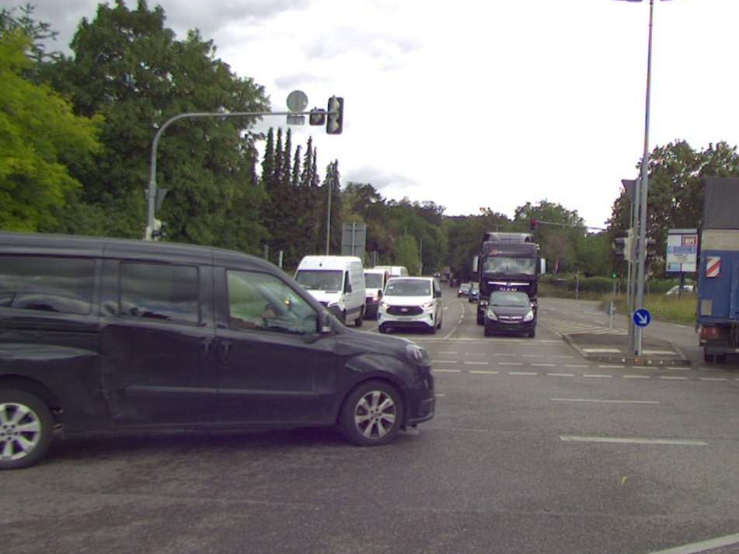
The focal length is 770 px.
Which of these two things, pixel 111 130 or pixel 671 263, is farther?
pixel 671 263

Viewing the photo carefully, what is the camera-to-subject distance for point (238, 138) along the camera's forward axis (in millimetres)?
49445

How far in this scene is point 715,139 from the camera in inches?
1985

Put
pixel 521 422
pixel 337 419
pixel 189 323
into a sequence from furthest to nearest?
pixel 521 422
pixel 337 419
pixel 189 323

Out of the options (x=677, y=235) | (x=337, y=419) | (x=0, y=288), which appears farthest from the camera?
(x=677, y=235)

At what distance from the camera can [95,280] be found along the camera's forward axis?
6556 millimetres

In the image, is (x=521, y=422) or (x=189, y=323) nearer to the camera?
(x=189, y=323)

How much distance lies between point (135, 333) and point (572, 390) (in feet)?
23.6

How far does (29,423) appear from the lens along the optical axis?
6.45 m

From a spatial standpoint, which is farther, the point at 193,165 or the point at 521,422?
the point at 193,165

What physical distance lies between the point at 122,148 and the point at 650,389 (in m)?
40.5

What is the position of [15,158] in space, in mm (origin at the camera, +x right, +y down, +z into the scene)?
(-15406, -4933, 34762)

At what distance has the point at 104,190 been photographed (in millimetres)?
46111

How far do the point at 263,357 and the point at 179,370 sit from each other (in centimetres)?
72

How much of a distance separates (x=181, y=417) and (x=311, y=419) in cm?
115

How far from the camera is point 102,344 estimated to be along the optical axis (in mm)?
6436

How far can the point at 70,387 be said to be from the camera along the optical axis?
6.31 metres

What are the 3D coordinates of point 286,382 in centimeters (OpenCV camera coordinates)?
(-74, 91, 692)

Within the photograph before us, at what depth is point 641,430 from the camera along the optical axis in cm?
820

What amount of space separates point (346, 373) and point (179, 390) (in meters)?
1.50

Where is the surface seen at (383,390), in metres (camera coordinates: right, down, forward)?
(0.14, 1.04, 7.36)

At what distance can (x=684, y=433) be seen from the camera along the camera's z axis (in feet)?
26.7

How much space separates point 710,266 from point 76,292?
12549 mm
